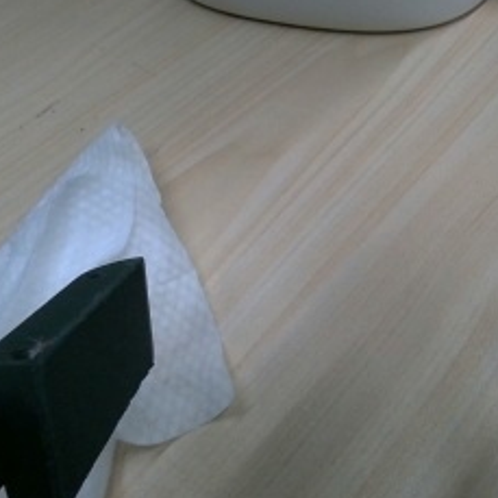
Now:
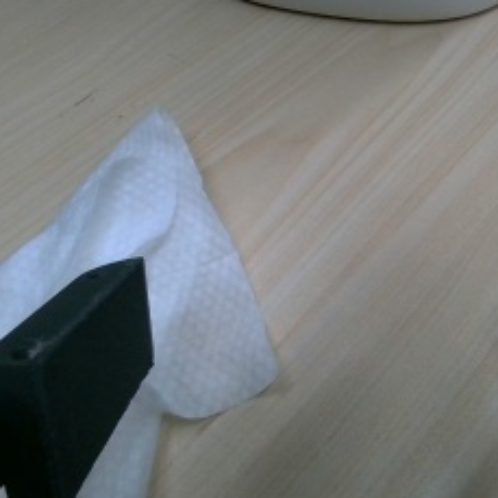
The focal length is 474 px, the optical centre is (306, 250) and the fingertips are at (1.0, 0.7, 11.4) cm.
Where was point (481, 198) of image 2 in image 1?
[444, 212]
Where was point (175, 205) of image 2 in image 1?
[132, 223]
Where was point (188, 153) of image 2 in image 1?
[146, 169]
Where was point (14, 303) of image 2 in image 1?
out of view
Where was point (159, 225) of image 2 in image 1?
[116, 243]
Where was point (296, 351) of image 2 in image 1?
[255, 371]
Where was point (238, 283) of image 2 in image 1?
[196, 303]
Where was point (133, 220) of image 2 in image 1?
[89, 239]
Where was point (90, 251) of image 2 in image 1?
[43, 272]
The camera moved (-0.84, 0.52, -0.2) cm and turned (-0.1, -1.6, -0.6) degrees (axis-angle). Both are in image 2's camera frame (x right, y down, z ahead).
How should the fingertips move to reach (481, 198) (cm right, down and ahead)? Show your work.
Match in image 1: (444, 212)
Lens distortion: small
With the camera's turn undone = (444, 212) rotated by (0.1, 1.6, 0.6) degrees = (459, 212)
Disparity in x = 459 - 481 = -22 px
Pixels from centre = 459 - 306 = 153 px
Depth = (focal length * move right - pixels from centre * move ahead) / disparity = (474 * (-0.84) - 153 * (-0.2)) / (-22) = (-398.16 - (-30.6)) / (-22) = -367.56 / (-22) = 16.7 cm
Right of the camera = (x - centre x) * depth / focal length = (481 - 306) * 16.7 / 474 = 6.2 cm
Down from the camera = (y - centre y) * depth / focal length = (198 - 250) * 16.7 / 474 = -1.8 cm
From the fingertips = (right, down, depth) - fingertips = (6.2, -1.8, 16.7) - (1.0, 0.7, 11.4) = (5.2, -2.5, 5.3) cm
Would closing now pinch that exact spot? no
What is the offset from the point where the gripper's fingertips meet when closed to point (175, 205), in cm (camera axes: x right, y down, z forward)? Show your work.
Match in image 1: (132, 223)
Lens distortion: small
With the camera's turn undone = (132, 223) rotated by (0.1, 1.6, 0.6) degrees = (147, 221)
Disparity in x = 147 - 175 = -28 px
Pixels from centre = 147 - 306 = -159 px
Depth = (focal length * move right - pixels from centre * move ahead) / disparity = (474 * (-0.84) - (-159) * (-0.2)) / (-28) = (-398.16 - 31.8) / (-28) = -429.96 / (-28) = 15.4 cm
Right of the camera = (x - centre x) * depth / focal length = (175 - 306) * 15.4 / 474 = -4.3 cm
Down from the camera = (y - centre y) * depth / focal length = (205 - 250) * 15.4 / 474 = -1.5 cm
From the fingertips = (right, down, depth) - fingertips = (-4.3, -1.5, 15.4) - (1.0, 0.7, 11.4) = (-5.3, -2.2, 4.0) cm
Would closing now pinch that exact spot? no
